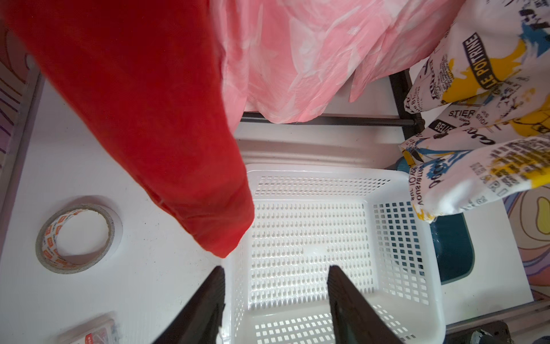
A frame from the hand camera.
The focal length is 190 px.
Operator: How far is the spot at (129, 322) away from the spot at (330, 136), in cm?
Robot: 48.6 cm
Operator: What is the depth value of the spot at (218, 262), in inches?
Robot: 13.2 in
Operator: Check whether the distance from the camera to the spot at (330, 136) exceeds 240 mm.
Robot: yes
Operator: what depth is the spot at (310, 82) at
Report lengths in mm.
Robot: 236 mm
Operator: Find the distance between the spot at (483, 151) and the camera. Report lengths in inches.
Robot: 8.0 in
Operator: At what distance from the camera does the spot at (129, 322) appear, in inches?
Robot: 11.3 in
